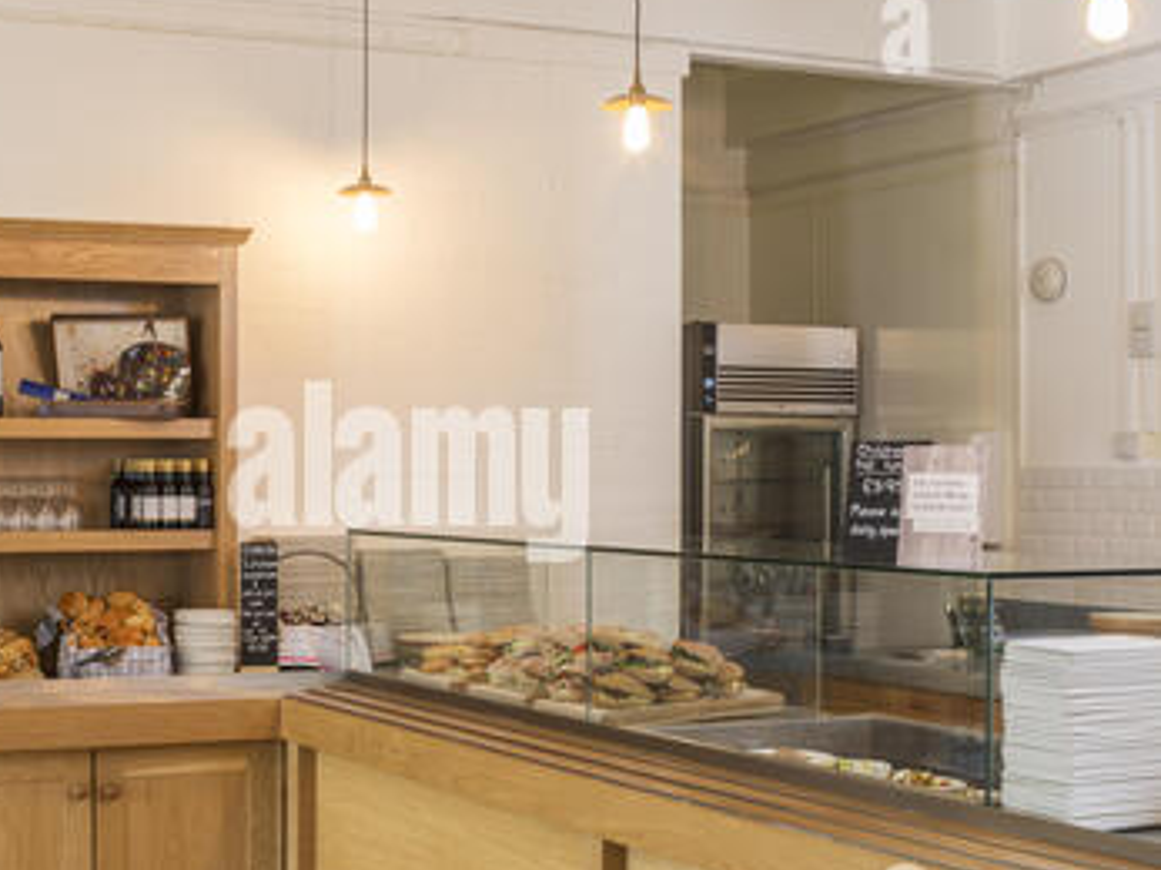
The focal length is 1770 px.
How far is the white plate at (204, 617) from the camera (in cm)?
527.0
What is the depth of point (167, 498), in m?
5.36
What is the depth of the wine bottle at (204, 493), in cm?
539.1
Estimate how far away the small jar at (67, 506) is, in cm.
530.5
